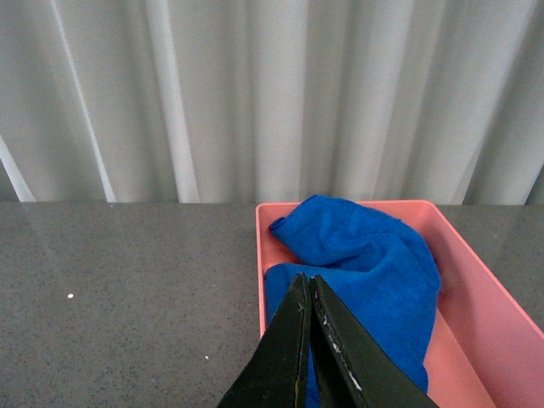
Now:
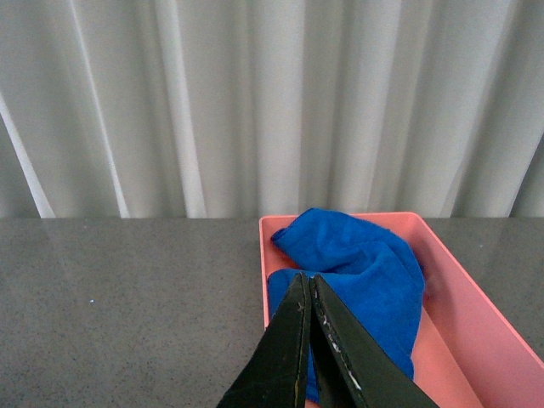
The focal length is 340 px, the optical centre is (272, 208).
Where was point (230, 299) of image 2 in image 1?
[224, 295]
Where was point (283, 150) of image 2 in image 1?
[283, 130]
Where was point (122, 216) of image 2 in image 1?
[108, 200]
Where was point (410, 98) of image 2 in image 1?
[424, 72]
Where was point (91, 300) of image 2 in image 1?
[70, 295]
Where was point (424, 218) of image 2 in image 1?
[438, 207]
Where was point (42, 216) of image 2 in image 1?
[21, 199]
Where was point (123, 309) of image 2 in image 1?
[105, 305]
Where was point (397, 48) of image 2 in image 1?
[413, 14]
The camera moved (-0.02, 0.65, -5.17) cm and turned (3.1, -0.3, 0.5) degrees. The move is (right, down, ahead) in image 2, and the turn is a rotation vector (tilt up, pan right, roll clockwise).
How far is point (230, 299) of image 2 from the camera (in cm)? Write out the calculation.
Same point in image 1: (224, 295)
Lens distortion: small
With the camera's turn undone = (224, 295) rotated by (-3.1, 0.3, -0.5) degrees = (226, 315)
Parallax in y = 315 - 299 = 16 px
Pixels from centre = 315 - 208 = 107 px
Depth = (focal length · move down - pixels from centre · move ahead) / parallax = (340 · 0.65 - 107 · (-5.17)) / 16 = (221 - (-553.19)) / 16 = 774.19 / 16 = 48.4 cm
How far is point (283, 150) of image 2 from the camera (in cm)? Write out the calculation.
Same point in image 1: (283, 130)
Lens distortion: small
With the camera's turn undone = (283, 130) rotated by (-3.1, 0.3, -0.5) degrees = (284, 149)
Parallax in x = 284 - 283 = 1 px, too small to triangulate
Depth ≈ 62.6 cm
